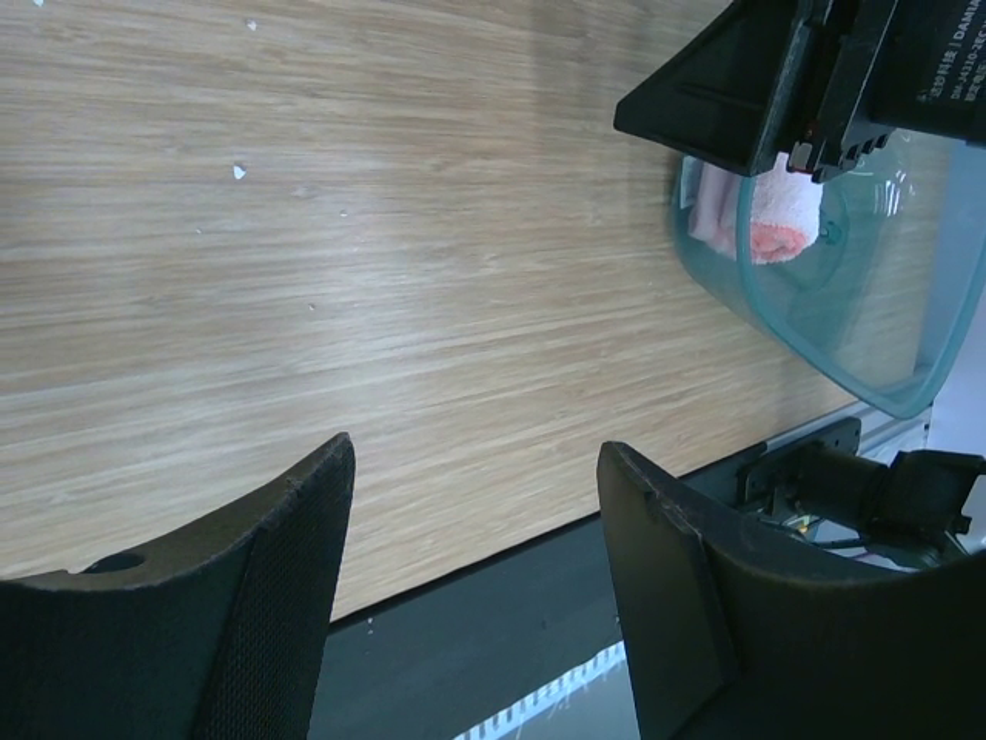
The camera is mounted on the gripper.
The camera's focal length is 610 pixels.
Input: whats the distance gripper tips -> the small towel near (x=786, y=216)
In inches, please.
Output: Measured at the fingertips, my distance to the small towel near (x=786, y=216) is 11in.
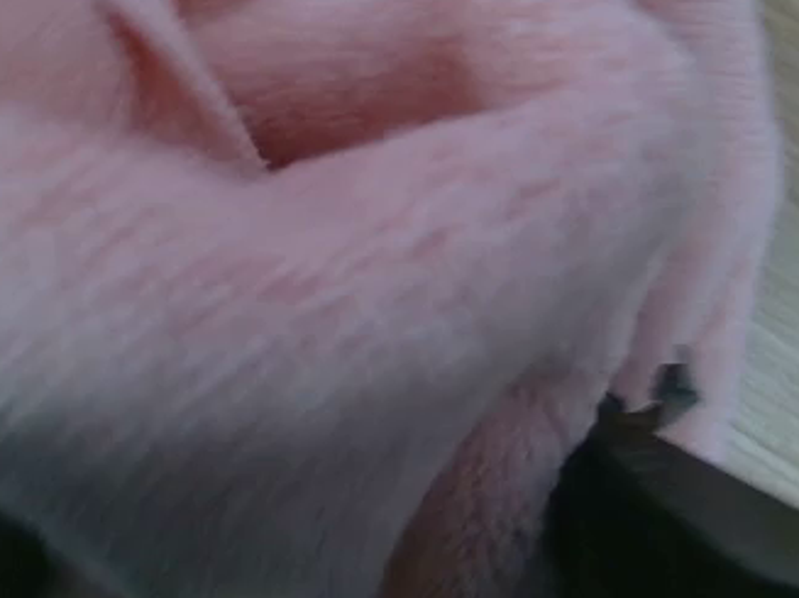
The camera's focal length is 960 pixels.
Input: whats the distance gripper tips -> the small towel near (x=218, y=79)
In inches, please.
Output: Measured at the fingertips, my distance to the small towel near (x=218, y=79) is 2in.
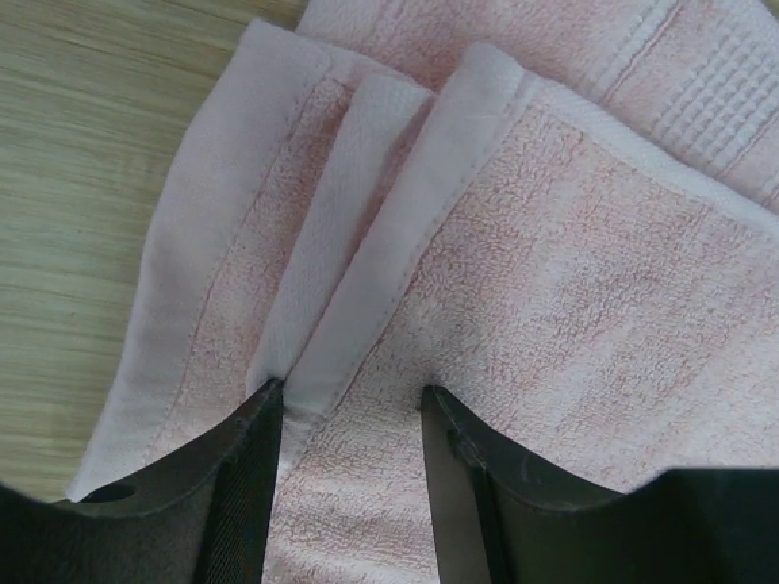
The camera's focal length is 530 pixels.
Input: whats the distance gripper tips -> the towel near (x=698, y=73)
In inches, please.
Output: Measured at the fingertips, my distance to the towel near (x=698, y=73) is 5in.
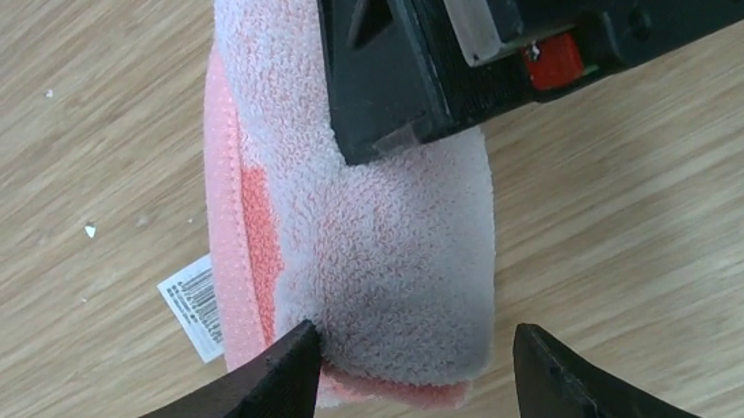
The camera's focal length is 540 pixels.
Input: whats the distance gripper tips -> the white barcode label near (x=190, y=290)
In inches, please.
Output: Measured at the fingertips, my distance to the white barcode label near (x=190, y=290) is 4in.
